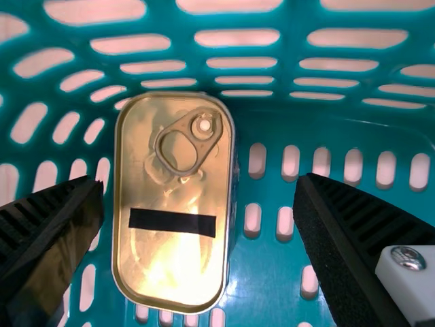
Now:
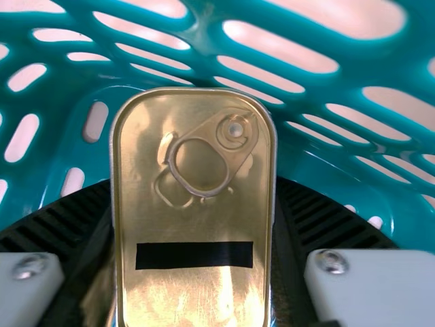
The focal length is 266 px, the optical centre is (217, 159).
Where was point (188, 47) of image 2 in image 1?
[183, 63]
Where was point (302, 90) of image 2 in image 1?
[276, 62]
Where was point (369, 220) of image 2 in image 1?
[412, 161]
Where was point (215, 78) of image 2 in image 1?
[215, 79]
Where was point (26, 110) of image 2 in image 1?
[99, 155]
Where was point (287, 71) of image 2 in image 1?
[253, 51]
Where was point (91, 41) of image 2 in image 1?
[125, 88]
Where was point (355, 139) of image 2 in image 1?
[345, 84]
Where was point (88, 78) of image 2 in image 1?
hidden
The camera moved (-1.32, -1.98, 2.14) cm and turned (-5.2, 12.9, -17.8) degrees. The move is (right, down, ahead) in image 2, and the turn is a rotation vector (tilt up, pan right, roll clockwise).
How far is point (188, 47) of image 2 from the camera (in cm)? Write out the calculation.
Same point in image 1: (183, 63)
Lens distortion: small
With the camera's turn undone = (183, 63) rotated by (5.2, -12.9, 17.8) degrees = (156, 14)
Shift in y = 14 − 47 = -33 px
Pixels from centre = 14 − 159 = -145 px
Depth = (focal length × move down − pixels from centre × move ahead) / shift = (266 × (-1.98) − (-145) × 2.14) / (-33) = (-526.68 − (-310.3)) / (-33) = -216.38 / (-33) = 6.6 cm
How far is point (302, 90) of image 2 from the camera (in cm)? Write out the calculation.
Same point in image 1: (276, 62)
Lens distortion: small
With the camera's turn undone = (276, 62) rotated by (5.2, -12.9, 17.8) degrees = (247, 52)
Shift in x = 247 − 302 = -55 px
Pixels from centre = 247 − 217 = 30 px
Depth = (focal length × move right − pixels from centre × move ahead) / shift = (266 × (-1.32) − 30 × 2.14) / (-55) = (-351.12 − 64.2) / (-55) = -415.32 / (-55) = 7.6 cm
